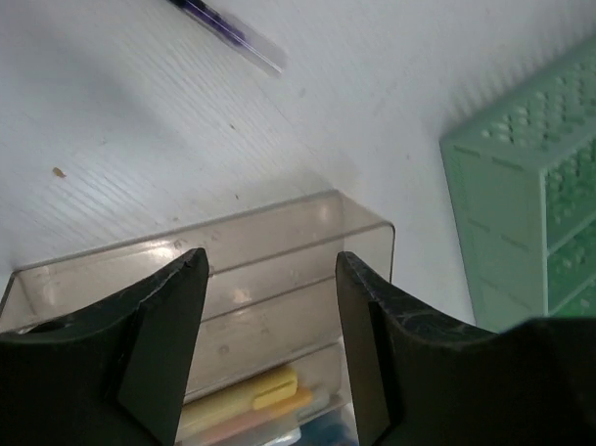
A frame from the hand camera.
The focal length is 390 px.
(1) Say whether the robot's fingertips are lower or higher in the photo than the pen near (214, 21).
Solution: lower
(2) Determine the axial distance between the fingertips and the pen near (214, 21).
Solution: roughly 13.4 centimeters
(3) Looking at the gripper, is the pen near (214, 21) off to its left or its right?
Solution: left
